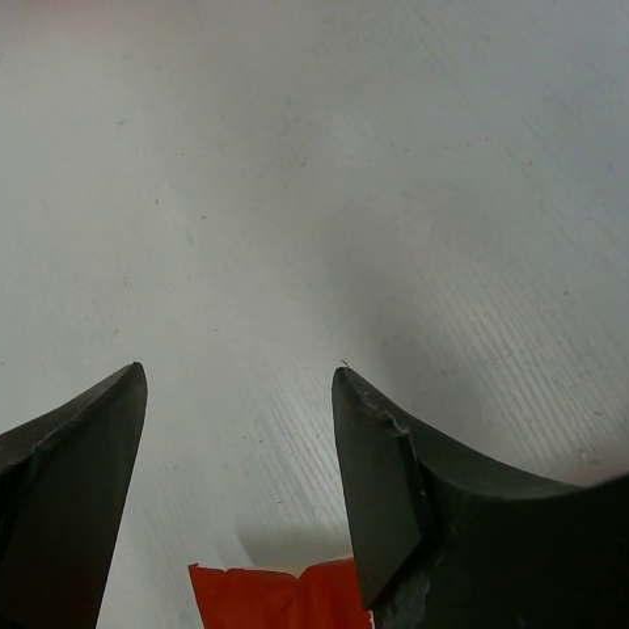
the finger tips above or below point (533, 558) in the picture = above
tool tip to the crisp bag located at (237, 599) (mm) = 136
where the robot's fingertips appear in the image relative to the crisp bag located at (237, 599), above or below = above
